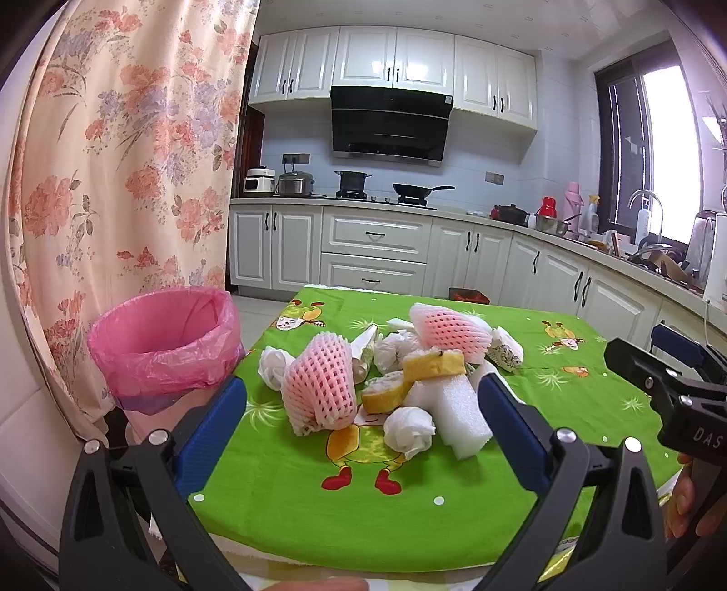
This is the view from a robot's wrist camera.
Please report the distance between the lens and the surface at (452, 250).
a) 12.1 ft b) 6.0 ft
b
The surface at (243, 247) and the surface at (279, 392): which one is nearer to the camera?
a) the surface at (279, 392) b) the surface at (243, 247)
a
How much distance separates the camera from the surface at (193, 388)?
a) 0.9 ft b) 1.6 ft
a
Please determine how far apart the surface at (279, 392) and the surface at (340, 449) are.
a) 0.2 ft b) 0.4 ft
b
How far back from the lens is the surface at (596, 233)?
a) 10.0 ft b) 1.0 ft c) 2.1 ft d) 4.6 ft
d
What is the depth value of the surface at (449, 225)?
a) 5.8 ft b) 9.3 ft
a
